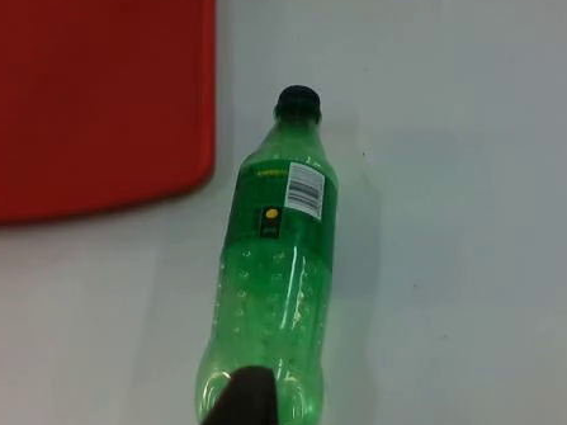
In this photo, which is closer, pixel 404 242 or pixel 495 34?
pixel 404 242

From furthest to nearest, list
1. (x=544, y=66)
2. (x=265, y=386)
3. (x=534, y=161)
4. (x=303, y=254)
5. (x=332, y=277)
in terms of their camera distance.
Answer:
(x=544, y=66)
(x=534, y=161)
(x=332, y=277)
(x=303, y=254)
(x=265, y=386)

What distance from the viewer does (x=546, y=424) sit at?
1.315ft

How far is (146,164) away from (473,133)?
0.227m

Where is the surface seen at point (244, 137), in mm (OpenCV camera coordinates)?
(-28, -53, 546)

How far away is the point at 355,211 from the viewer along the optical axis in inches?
19.59

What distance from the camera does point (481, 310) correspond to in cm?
44.6

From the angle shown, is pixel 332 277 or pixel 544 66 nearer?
pixel 332 277

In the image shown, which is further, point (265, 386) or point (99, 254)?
point (99, 254)

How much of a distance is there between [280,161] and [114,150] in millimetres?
149

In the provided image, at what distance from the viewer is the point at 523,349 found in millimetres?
428

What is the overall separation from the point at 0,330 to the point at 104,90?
0.669ft

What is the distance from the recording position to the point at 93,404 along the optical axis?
425mm

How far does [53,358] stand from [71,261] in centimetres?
6.7

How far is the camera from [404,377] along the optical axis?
1.385 feet

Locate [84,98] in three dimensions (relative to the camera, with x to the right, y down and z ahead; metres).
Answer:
(-0.146, -0.084, 0.577)

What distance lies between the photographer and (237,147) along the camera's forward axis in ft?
1.771

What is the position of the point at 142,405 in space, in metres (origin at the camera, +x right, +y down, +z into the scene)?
(-0.076, 0.104, 0.423)

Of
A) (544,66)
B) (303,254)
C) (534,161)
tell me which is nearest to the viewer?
(303,254)

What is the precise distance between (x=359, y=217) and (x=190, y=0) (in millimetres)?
266

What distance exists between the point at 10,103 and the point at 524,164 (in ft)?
1.213

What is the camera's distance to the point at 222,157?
535 mm

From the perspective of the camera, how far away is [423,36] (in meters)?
0.604
